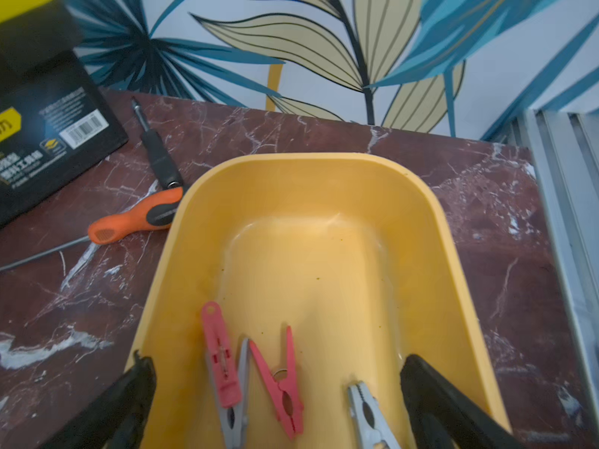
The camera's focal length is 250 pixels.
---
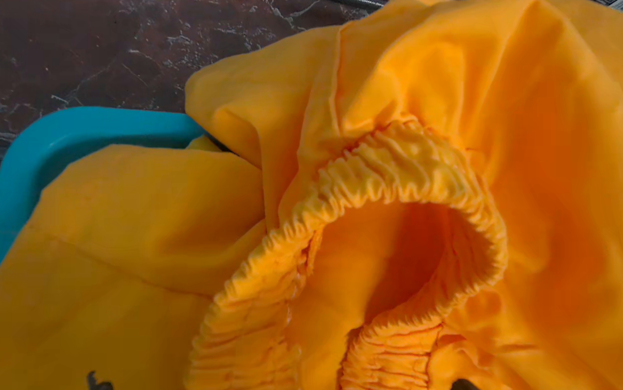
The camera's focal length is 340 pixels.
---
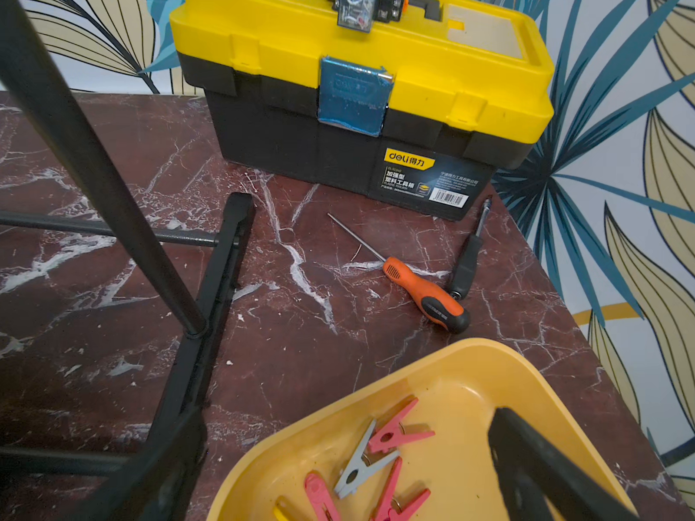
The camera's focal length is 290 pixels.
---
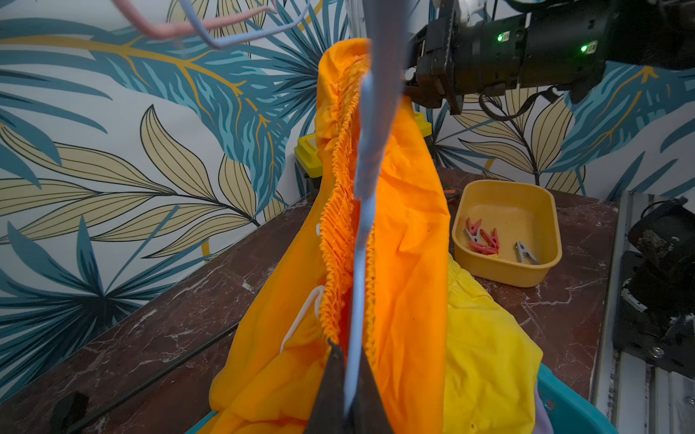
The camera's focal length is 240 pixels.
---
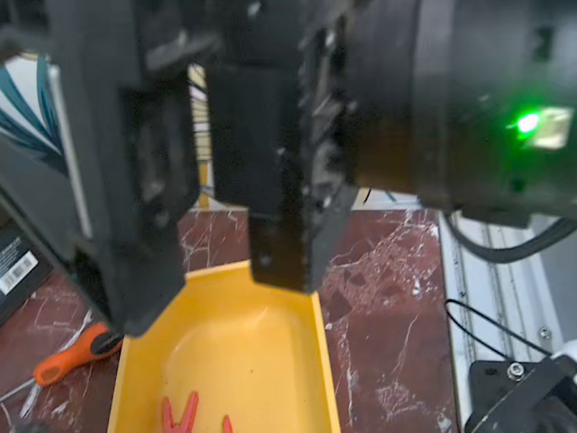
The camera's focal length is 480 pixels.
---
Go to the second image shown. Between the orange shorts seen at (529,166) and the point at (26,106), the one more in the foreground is the orange shorts seen at (529,166).
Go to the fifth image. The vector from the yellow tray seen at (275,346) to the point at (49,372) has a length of 213 mm.
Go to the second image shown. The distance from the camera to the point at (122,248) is 124 mm.
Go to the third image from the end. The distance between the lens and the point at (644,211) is 300 mm.
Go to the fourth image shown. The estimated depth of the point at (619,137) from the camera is 525 mm.
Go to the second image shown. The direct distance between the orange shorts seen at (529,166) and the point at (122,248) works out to 153 mm.
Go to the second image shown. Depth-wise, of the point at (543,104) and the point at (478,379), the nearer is the point at (543,104).
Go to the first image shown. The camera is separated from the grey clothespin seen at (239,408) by 149 mm.
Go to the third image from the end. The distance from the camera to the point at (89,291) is 278 mm.
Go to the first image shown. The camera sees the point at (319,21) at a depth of 265 mm.
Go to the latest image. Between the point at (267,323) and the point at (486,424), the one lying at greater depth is the point at (267,323).
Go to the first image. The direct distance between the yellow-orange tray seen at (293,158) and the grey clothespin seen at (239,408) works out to 154 mm.
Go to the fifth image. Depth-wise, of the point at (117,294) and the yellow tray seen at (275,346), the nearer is the point at (117,294).
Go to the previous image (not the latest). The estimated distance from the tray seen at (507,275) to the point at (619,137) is 420 mm.
